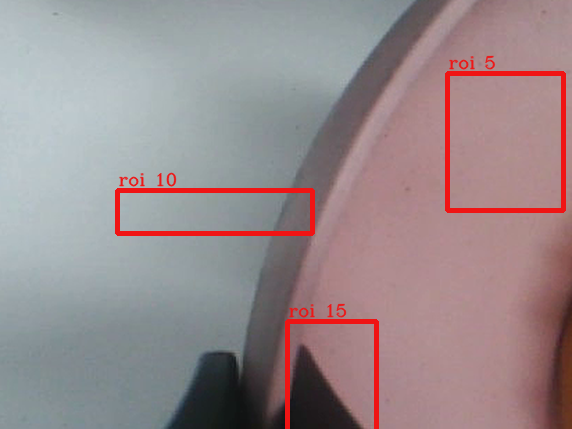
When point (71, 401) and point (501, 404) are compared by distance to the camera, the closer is point (501, 404).
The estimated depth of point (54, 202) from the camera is 248 mm.
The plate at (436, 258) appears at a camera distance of 132 mm.
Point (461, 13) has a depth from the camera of 98 mm.
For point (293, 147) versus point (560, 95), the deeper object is point (293, 147).
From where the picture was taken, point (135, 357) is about 277 mm away.
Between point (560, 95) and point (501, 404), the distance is 62 mm.
